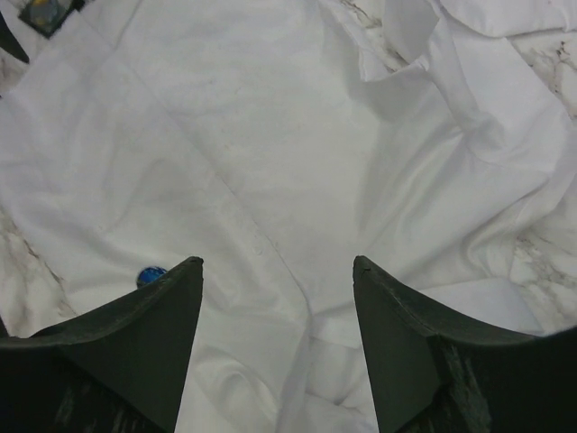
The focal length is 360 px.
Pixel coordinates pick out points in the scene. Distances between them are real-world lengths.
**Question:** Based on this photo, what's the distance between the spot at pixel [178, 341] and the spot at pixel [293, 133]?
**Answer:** Roughly 278mm in a straight line.

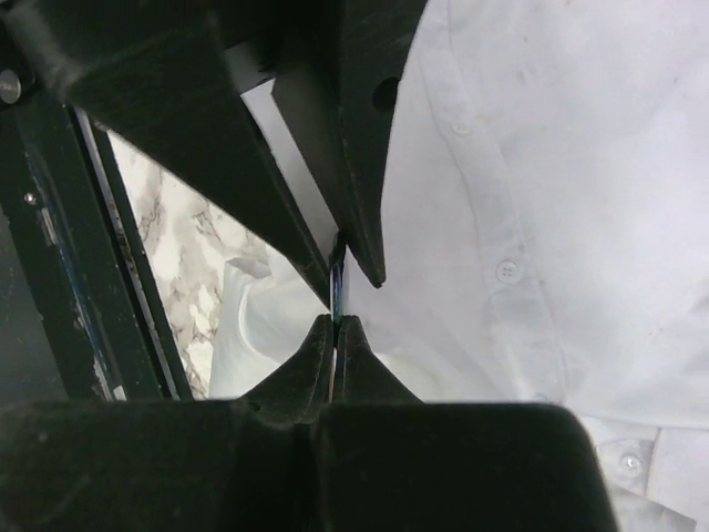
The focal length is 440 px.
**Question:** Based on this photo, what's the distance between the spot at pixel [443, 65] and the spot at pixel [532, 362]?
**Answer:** Roughly 180mm in a straight line.

